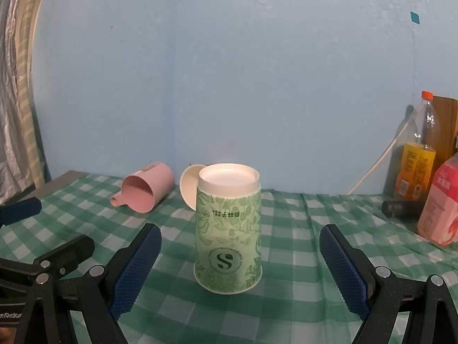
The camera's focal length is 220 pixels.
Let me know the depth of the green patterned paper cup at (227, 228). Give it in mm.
About 191 mm from the camera.

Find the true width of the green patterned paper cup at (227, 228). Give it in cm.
Looks like 6.5 cm.

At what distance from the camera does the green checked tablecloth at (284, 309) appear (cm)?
It's 19.6 cm away.

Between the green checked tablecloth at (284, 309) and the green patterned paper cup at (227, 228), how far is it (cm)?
It's about 11.5 cm.

